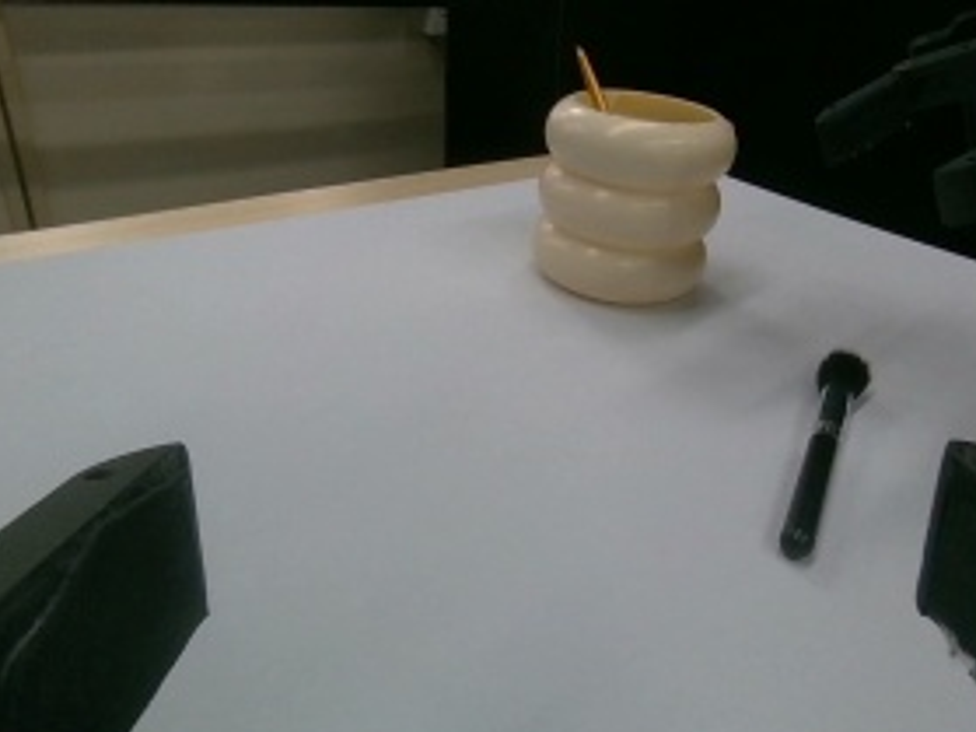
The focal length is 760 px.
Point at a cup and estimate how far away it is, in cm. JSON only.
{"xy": [638, 152], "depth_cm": 37.6}
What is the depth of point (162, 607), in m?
0.081
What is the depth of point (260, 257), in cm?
43.9
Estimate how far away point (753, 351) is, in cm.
39.5
